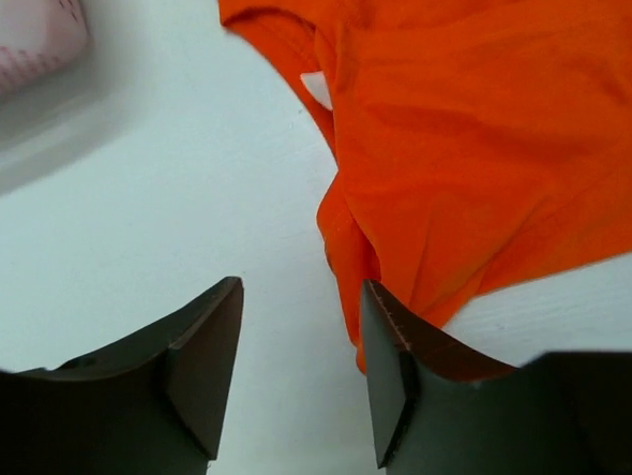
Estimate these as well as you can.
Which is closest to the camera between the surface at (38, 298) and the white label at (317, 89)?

The white label at (317, 89).

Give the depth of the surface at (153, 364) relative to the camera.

0.074m.

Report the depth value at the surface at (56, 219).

0.318m.

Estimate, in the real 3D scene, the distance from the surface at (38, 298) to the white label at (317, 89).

0.267m.

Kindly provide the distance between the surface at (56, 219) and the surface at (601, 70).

0.372m.

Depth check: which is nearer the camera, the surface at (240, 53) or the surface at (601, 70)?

The surface at (601, 70).

